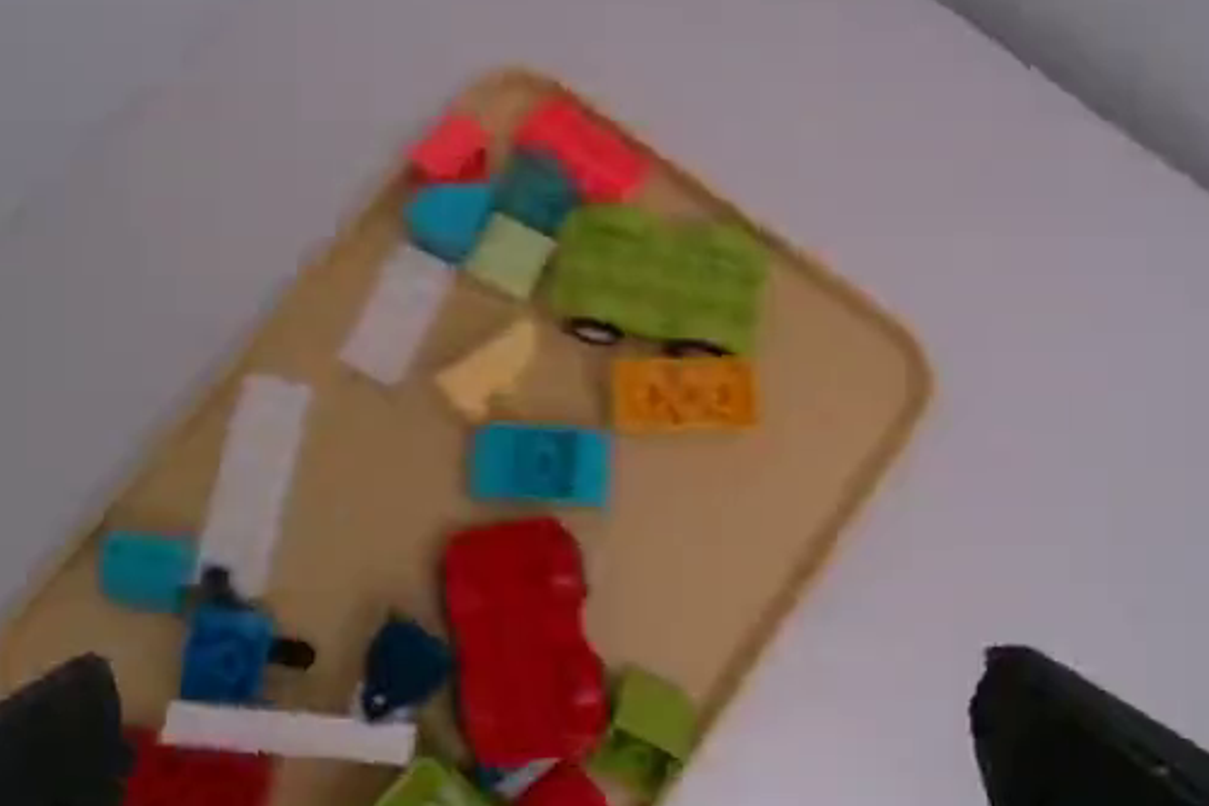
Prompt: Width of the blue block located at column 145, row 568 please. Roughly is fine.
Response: About 4 centimetres

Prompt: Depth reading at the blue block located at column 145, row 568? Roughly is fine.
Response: About 39 centimetres

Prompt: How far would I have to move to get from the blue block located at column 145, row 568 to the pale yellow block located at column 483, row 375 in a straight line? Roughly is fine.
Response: About 16 centimetres

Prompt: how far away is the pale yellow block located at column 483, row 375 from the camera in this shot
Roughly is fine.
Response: About 41 centimetres

